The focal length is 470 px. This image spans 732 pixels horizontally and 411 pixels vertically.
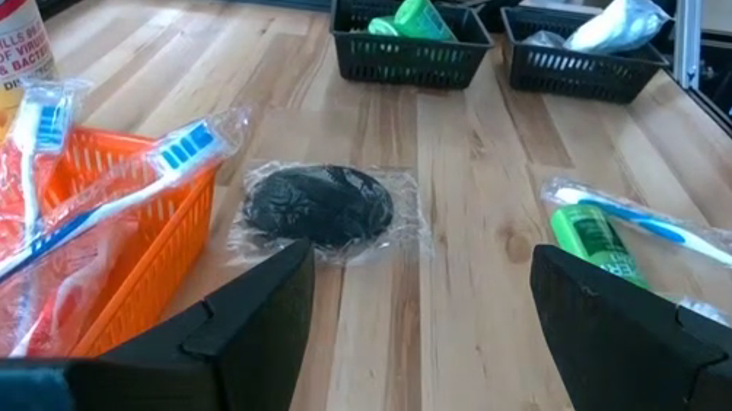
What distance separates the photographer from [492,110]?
0.454m

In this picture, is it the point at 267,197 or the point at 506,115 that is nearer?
the point at 267,197

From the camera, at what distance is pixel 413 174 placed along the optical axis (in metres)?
0.363

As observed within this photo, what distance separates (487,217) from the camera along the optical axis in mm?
330

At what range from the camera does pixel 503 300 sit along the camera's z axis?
0.275 meters

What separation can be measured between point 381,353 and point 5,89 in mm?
272

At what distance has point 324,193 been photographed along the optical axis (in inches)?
12.22

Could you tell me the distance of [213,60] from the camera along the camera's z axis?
0.480m

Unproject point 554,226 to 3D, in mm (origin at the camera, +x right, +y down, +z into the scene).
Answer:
(126, 14, 310)

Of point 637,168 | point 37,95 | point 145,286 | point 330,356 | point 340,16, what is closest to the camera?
point 145,286

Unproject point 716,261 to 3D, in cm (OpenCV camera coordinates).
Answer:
(24.0, 3.8, 31.3)

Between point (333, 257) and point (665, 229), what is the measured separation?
0.232 meters

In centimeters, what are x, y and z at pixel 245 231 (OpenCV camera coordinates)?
(-7.5, 1.6, 30.0)

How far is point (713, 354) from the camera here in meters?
0.059

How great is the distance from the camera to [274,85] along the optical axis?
45.1cm

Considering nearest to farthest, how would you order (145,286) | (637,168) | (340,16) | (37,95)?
(145,286) < (37,95) < (637,168) < (340,16)

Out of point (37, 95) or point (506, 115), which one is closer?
point (37, 95)

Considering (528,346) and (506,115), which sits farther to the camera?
(506,115)

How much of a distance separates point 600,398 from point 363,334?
0.180 metres

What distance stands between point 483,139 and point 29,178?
0.325m

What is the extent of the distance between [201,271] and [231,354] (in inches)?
8.85

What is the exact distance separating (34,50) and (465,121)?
0.330m

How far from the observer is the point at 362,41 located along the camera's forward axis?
439mm
